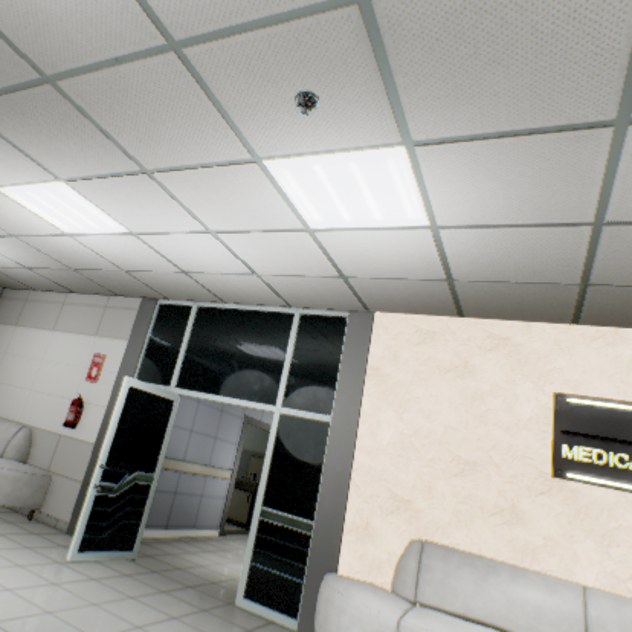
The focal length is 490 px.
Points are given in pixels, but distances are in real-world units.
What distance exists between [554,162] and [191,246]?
3329 mm

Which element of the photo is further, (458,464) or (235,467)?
(235,467)

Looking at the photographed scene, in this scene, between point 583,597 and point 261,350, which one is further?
point 261,350

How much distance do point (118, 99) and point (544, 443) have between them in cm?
460

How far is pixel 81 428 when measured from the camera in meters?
6.78

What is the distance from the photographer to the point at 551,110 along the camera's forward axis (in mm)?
2478

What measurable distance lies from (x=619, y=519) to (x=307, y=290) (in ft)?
11.0

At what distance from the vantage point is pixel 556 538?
15.3ft

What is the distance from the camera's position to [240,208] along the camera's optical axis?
3.94 metres

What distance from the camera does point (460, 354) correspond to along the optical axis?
5.40m

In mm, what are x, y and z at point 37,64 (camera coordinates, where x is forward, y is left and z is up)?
(2607, 1674, 1510)

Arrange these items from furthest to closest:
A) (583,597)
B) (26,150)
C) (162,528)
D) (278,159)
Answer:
(162,528) > (583,597) > (26,150) > (278,159)

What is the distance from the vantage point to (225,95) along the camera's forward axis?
2.66 meters

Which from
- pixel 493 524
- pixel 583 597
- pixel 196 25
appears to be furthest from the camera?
pixel 493 524

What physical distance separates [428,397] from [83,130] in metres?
4.12

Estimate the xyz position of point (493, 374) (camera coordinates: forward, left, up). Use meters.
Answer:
(5.23, -1.72, -0.55)

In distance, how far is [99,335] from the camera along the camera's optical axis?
7.27 m

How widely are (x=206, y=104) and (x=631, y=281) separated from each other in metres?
3.42

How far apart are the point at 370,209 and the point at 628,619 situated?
355 centimetres

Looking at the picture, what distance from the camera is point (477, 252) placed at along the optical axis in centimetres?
402

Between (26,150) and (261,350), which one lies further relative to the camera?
(261,350)

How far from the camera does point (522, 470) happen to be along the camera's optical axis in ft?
16.0

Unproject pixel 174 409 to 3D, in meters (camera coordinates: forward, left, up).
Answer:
(6.41, 1.90, -1.22)
